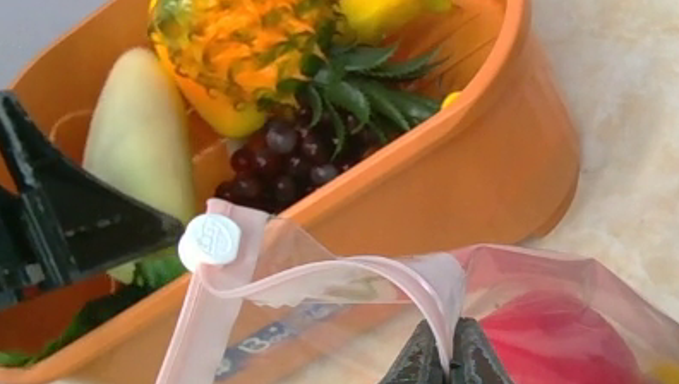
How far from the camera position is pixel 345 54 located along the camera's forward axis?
50.8 centimetres

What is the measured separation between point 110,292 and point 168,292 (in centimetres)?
15.6

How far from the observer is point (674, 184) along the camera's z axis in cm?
43.4

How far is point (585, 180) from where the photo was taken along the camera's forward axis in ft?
1.550

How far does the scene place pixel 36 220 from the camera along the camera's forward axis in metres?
0.393

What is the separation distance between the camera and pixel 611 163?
0.467 metres

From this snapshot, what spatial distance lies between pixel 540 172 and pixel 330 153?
0.524 ft

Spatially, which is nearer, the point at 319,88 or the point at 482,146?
the point at 482,146

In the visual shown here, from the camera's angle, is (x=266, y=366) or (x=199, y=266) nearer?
(x=199, y=266)

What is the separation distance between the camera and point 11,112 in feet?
1.296

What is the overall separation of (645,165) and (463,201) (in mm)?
140

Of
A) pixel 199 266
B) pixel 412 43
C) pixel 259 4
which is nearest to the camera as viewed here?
pixel 199 266

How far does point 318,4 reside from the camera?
0.493 m

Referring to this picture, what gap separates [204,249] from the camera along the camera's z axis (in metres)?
0.214

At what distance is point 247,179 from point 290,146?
0.038m

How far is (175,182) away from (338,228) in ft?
0.505

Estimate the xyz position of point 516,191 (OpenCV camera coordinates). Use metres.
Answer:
(0.101, -0.001, 0.413)

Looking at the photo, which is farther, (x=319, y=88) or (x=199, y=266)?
(x=319, y=88)

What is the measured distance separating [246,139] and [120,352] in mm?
179

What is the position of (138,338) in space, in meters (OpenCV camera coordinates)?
(-0.108, 0.081, 0.426)

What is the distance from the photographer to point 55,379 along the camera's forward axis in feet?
1.393

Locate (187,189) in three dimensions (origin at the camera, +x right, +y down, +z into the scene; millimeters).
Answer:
(-95, -1, 504)

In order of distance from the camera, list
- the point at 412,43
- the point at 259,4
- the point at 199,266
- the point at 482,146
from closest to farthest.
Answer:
the point at 199,266 → the point at 482,146 → the point at 259,4 → the point at 412,43
